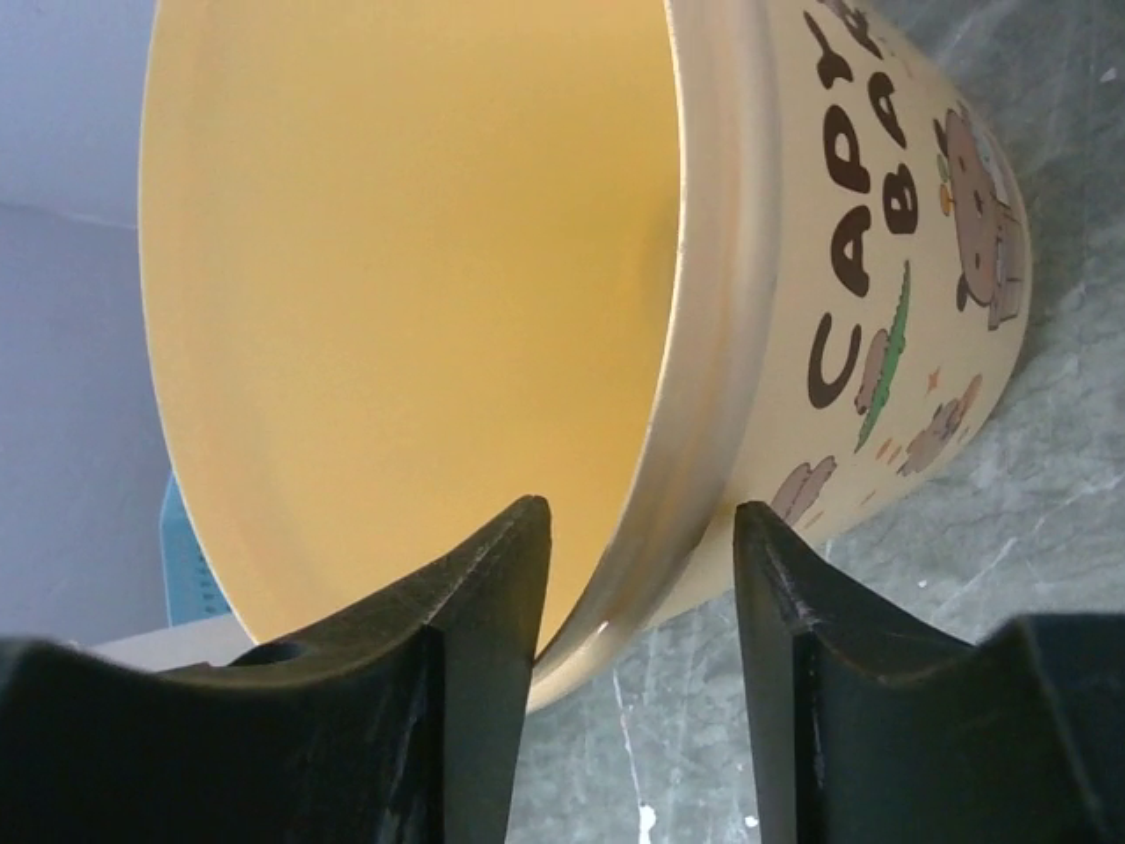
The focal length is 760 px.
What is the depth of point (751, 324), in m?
0.124
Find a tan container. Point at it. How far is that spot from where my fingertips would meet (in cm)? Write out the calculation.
Where the fingertips would meet: at (643, 514), depth: about 14.9 cm
Tan container: at (526, 273), depth: about 29.0 cm
Ahead = object depth - fingertip depth = 29.0 - 14.9 = 14.1 cm
Right of the fingertips: about -5.0 cm
Down from the fingertips: about -7.4 cm
Total distance = sqrt(ahead^2 + right^2 + down^2) = sqrt(14.1^2 + (-5.0)^2 + (-7.4)^2) = 16.7 cm
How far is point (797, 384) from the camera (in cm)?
14.6
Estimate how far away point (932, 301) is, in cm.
19.0
